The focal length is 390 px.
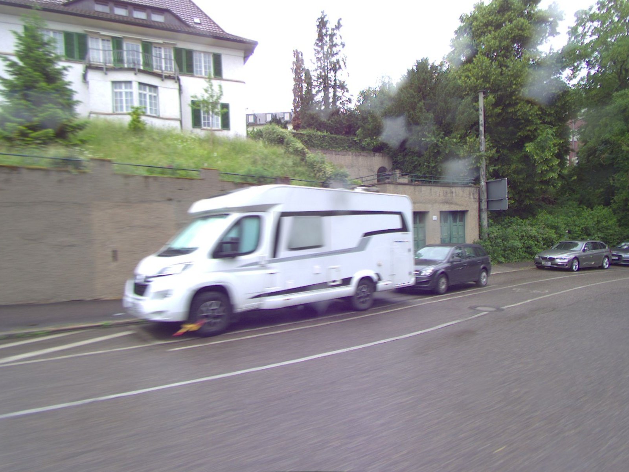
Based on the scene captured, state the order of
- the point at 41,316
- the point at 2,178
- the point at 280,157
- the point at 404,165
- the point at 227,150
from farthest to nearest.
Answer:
the point at 404,165 > the point at 280,157 > the point at 227,150 > the point at 2,178 > the point at 41,316

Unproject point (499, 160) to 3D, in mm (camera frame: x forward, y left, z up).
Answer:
(26648, -12722, 4992)

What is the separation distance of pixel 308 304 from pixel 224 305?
5.59 feet

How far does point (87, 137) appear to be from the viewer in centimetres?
1367

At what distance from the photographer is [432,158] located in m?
24.3

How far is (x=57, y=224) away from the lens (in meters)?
9.36

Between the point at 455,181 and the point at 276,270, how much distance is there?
19188 millimetres

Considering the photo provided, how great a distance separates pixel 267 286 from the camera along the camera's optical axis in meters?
7.22

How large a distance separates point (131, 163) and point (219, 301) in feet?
26.3

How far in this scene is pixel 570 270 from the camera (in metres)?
17.1

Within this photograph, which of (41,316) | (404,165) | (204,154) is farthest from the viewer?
(404,165)

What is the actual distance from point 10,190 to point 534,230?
24620mm

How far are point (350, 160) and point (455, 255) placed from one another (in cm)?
1531

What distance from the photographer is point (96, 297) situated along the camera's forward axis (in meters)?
9.63

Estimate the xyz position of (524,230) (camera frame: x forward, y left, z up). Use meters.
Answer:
(23.21, -12.60, 0.31)

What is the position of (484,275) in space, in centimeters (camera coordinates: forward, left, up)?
(1355, -596, -132)

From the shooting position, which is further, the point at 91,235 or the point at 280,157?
the point at 280,157

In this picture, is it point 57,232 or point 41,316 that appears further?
point 57,232

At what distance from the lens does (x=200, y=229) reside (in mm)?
7196

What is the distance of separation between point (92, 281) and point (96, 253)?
0.69 meters

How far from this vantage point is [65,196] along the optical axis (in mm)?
9461

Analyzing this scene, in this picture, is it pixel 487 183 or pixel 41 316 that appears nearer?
pixel 41 316

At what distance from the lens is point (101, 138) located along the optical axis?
15115 mm
